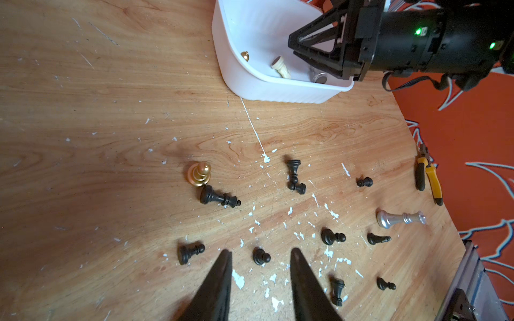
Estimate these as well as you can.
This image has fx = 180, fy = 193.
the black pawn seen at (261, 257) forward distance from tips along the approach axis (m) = 0.067
